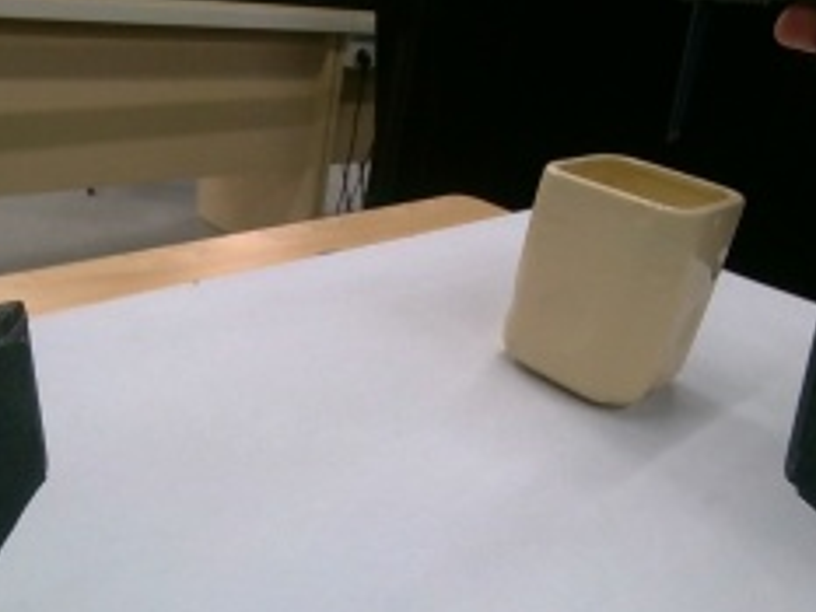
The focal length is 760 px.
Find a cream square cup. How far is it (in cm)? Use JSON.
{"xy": [632, 225], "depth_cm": 35.3}
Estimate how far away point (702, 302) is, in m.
0.389
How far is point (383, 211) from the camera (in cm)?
71.3
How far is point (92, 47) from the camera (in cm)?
156.2
